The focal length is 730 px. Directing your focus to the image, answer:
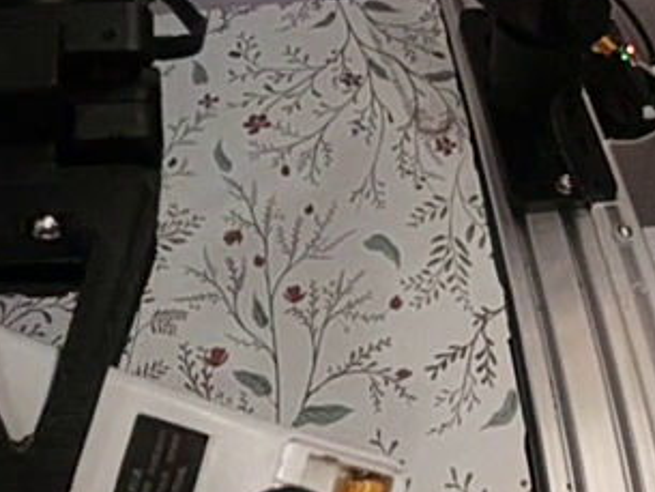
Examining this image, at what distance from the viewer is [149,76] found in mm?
152

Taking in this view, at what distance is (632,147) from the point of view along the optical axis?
1.501 feet

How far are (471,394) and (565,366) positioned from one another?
0.175 ft

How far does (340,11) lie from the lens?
0.57 m

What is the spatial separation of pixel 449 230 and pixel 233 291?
132 mm

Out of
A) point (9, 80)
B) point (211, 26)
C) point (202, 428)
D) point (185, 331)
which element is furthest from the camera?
point (211, 26)

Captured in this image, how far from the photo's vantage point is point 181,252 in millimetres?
436

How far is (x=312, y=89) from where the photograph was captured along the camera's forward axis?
51.6cm

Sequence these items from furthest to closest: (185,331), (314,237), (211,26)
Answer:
1. (211,26)
2. (314,237)
3. (185,331)

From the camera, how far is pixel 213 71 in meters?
0.54

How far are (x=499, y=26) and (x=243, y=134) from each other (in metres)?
0.18

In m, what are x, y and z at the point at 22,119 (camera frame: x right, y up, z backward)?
(-0.062, 0.025, -0.138)

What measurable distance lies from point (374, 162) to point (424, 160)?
3.2 cm

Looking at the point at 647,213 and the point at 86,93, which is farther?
the point at 647,213

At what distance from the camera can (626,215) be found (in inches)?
16.70

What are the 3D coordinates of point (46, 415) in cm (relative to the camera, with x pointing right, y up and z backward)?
(-5.8, -3.6, -14.3)

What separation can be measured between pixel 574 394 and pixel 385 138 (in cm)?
21.0

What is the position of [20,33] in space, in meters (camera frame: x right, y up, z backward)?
(-0.060, 0.042, -0.132)

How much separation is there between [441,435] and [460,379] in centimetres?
3.3

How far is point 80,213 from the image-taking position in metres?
0.15

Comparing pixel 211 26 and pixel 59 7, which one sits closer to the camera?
pixel 59 7

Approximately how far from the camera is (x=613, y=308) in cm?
38.8
